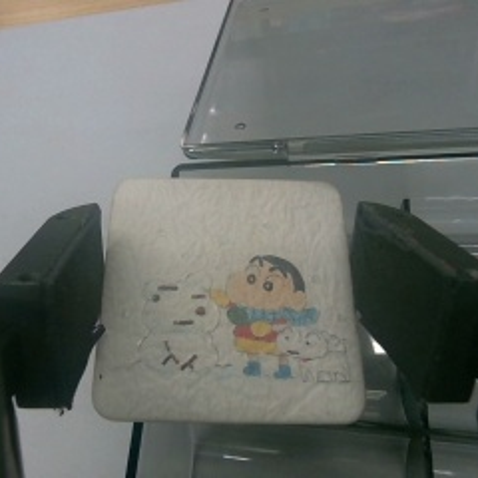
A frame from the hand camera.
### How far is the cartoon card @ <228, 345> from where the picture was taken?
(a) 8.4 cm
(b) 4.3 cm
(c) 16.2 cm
(a)

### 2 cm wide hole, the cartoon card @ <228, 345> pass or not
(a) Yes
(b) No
(b)

